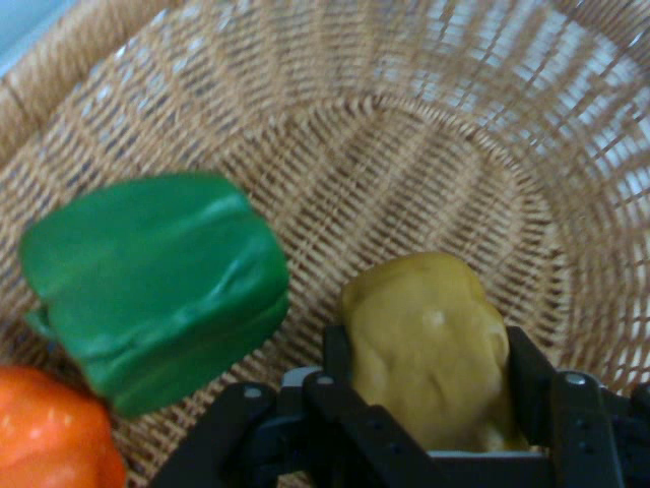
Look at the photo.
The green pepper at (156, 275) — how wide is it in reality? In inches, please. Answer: Probably around 3 inches.
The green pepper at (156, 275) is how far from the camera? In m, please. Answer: 0.20 meters or so.
